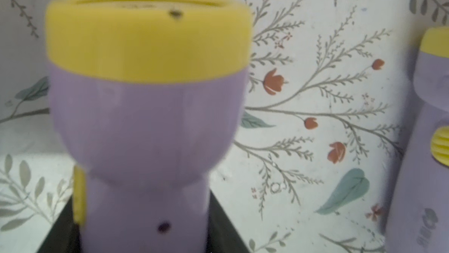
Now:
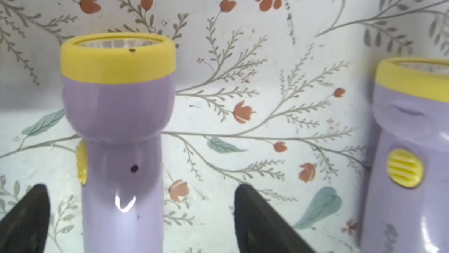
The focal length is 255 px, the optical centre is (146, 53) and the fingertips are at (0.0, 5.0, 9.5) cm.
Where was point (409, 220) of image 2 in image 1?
out of view
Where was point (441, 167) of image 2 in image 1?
out of view
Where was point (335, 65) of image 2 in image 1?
[377, 33]
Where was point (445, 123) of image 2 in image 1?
out of view
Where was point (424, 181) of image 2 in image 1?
out of view
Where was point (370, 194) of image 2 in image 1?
[400, 177]
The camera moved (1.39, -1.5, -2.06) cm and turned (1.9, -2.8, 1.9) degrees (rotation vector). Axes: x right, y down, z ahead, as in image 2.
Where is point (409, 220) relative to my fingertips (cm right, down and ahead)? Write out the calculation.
Same point in image 1: out of view, so can't triangulate
Depth by eye ≈ 12.1 cm
Right of the camera ≈ 12.6 cm
Down from the camera ≈ 7.4 cm
From the fingertips = (right, down, depth) − fingertips = (12.6, 7.4, 12.1) − (0.0, 5.0, 9.5) = (12.6, 2.4, 2.6) cm
If I closed now, would that point be between the fingertips? no
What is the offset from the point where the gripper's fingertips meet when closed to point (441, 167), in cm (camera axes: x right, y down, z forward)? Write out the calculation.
Same point in image 1: out of view, so can't triangulate
Depth by eye ≈ 10.9 cm
Right of the camera ≈ 12.7 cm
Down from the camera ≈ 4.5 cm
From the fingertips = (right, down, depth) − fingertips = (12.7, 4.5, 10.9) − (0.0, 5.0, 9.5) = (12.7, -0.5, 1.4) cm
If I closed now, would that point be between the fingertips? no
